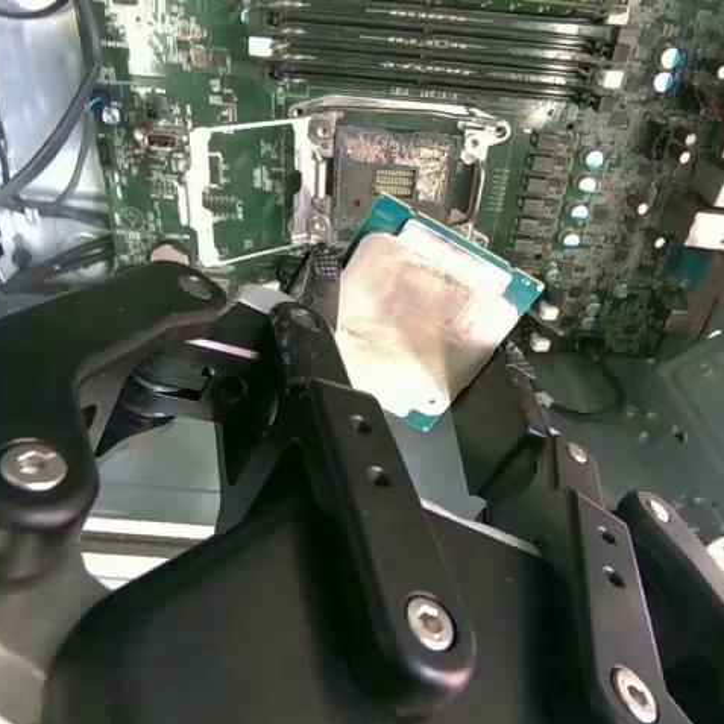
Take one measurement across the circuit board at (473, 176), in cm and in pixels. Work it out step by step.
Actual size ~ 28.6 cm
Edge pixels: (107, 176), (692, 176)
Size in the image = 692 - 107 = 585 px
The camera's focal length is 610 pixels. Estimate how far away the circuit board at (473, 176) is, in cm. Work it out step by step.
Distance from the camera = focal length * actual size / size in the image = 610 * 28.6 / 585 = 29.8 cm
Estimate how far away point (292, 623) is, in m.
0.06
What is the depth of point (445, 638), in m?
0.06
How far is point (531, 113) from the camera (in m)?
0.28
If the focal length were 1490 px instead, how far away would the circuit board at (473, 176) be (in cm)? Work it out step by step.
Distance from the camera = focal length * actual size / size in the image = 1490 * 28.6 / 585 = 72.8 cm
